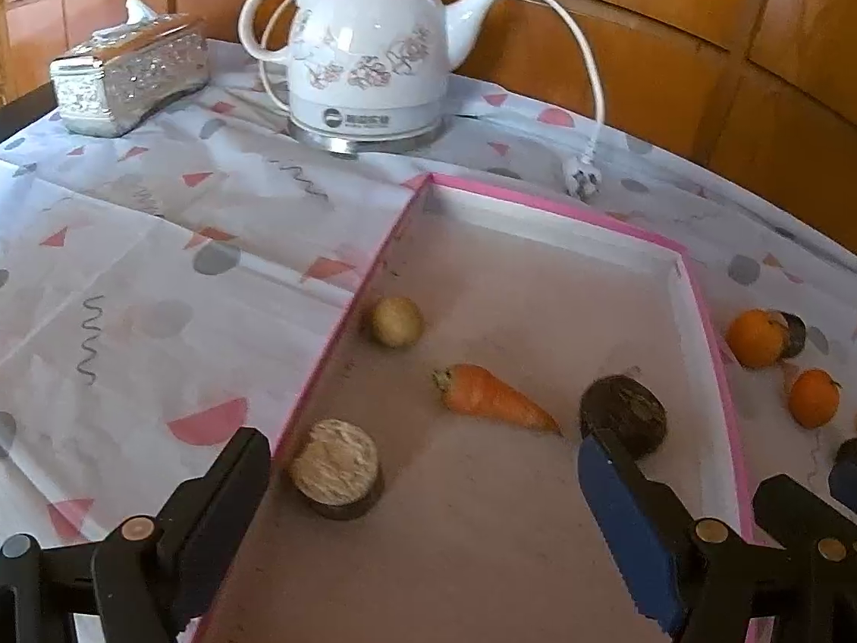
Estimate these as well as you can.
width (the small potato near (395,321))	2.6 cm.
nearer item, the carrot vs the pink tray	The pink tray.
